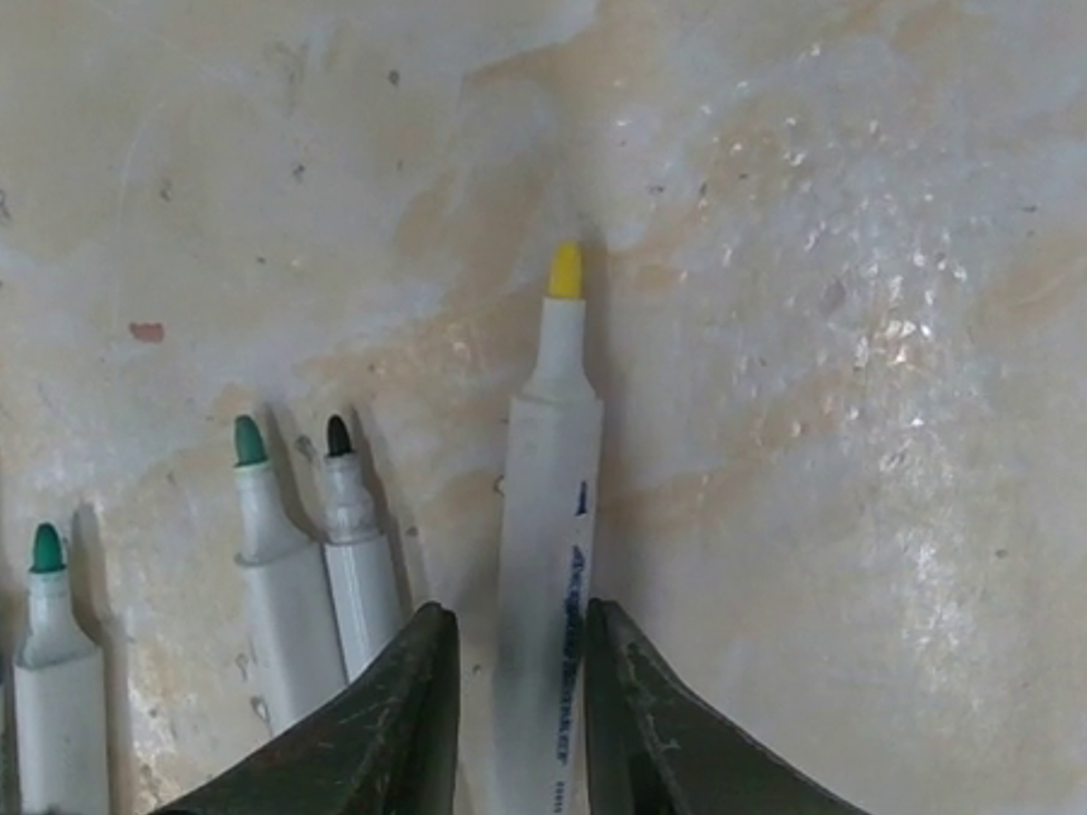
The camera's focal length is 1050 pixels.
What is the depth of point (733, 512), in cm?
14.9
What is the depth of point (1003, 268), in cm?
13.9
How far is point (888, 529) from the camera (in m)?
0.15
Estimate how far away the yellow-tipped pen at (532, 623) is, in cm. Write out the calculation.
Physical span ≈ 1.1 cm
Edges: (496, 621), (576, 626)
Span in pixels = √((576 - 496)² + (626 - 621)²) = 80 px
Depth = focal length × physical span / span in pixels = 1050 × 1.1 / 80 = 14.4 cm
